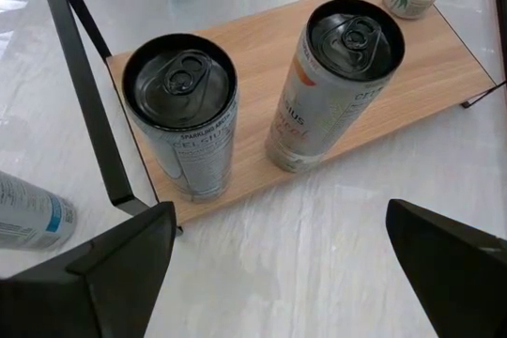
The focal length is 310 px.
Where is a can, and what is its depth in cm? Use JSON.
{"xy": [348, 57], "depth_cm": 16.2}
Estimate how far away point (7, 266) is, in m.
0.29
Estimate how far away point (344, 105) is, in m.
0.18
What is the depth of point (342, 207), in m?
0.34
